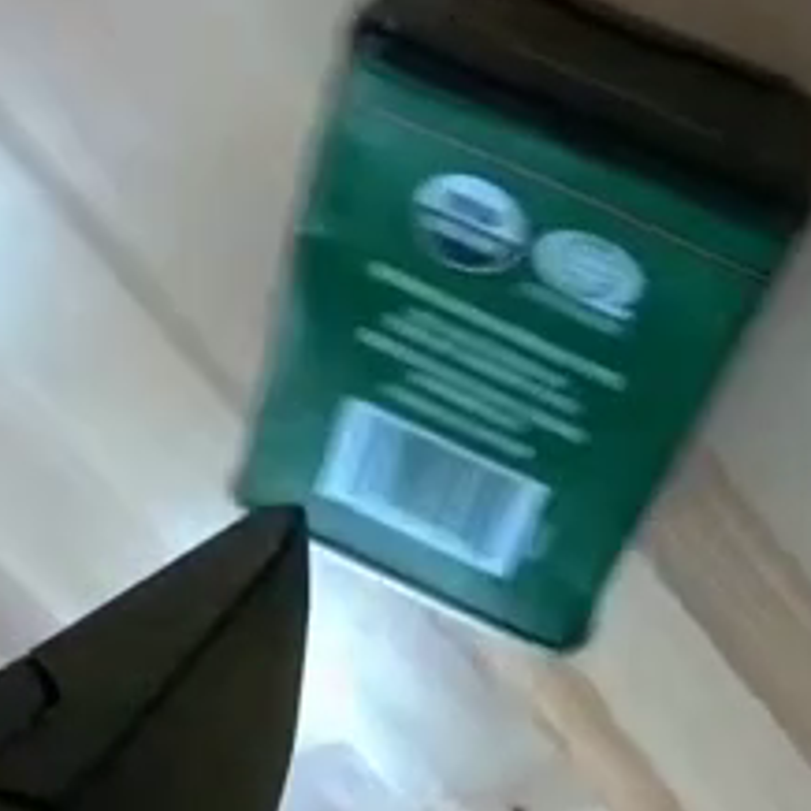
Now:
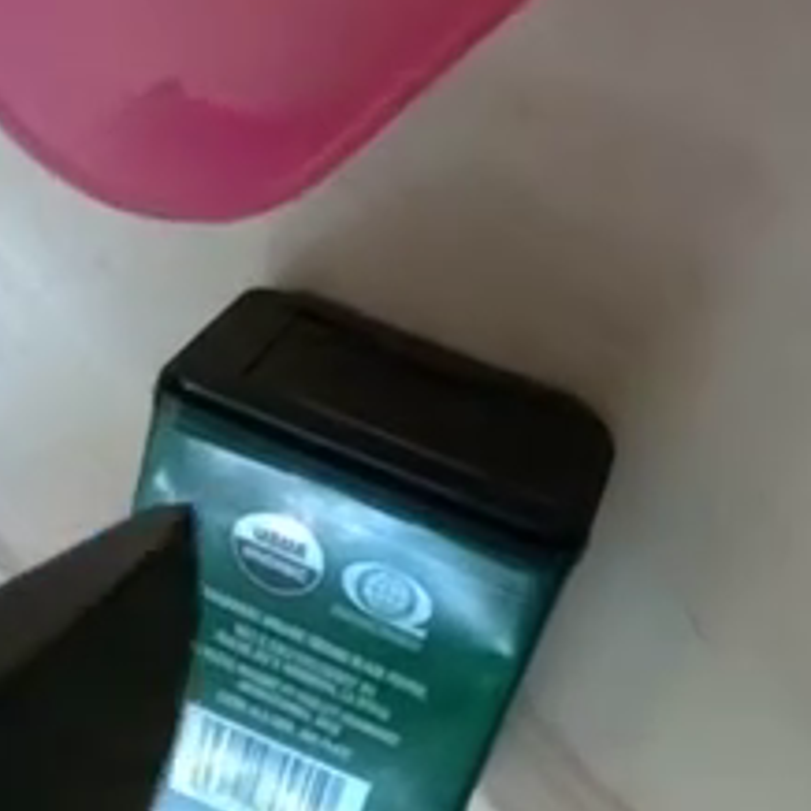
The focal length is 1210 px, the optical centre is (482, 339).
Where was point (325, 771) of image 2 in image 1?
[500, 474]
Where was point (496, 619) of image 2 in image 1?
[712, 295]
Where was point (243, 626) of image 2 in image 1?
[422, 311]
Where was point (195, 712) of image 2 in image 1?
[359, 410]
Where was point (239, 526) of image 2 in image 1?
[427, 191]
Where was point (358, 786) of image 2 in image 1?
[536, 490]
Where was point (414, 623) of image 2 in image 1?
[618, 302]
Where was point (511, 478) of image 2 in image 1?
[739, 139]
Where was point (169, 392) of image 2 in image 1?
[366, 33]
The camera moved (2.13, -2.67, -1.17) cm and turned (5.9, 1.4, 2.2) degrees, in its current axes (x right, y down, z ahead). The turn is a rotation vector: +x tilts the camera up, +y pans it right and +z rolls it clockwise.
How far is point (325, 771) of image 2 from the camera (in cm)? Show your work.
Match in image 1: (500, 474)
Lens distortion: small
Without the rotation = (500, 474) rotated by (-5.9, -1.4, -2.2) degrees = (478, 602)
Parallax in y = 602 - 771 = -169 px
Pixels from centre = 602 - 339 = 263 px
Depth = (focal length · move down - pixels from centre · move ahead) / parallax = (1210 · (-2.67) - 263 · (-1.17)) / (-169) = (-3230.7 - (-307.71)) / (-169) = -2922.99 / (-169) = 17.3 cm
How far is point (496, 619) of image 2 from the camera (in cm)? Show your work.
Match in image 1: (712, 295)
Lens distortion: small
Without the rotation = (712, 295) rotated by (-5.9, -1.4, -2.2) degrees = (682, 411)
Parallax in y = 411 - 619 = -208 px
Pixels from centre = 411 - 339 = 72 px
Depth = (focal length · move down - pixels from centre · move ahead) / parallax = (1210 · (-2.67) - 72 · (-1.17)) / (-208) = (-3230.7 - (-84.24)) / (-208) = -3146.46 / (-208) = 15.1 cm
